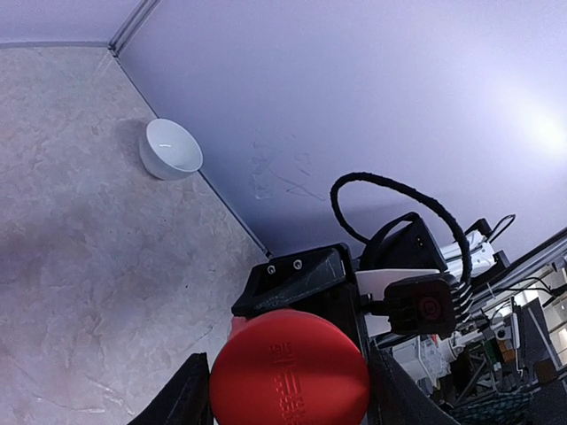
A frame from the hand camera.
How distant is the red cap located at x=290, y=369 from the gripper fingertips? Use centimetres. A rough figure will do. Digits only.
1
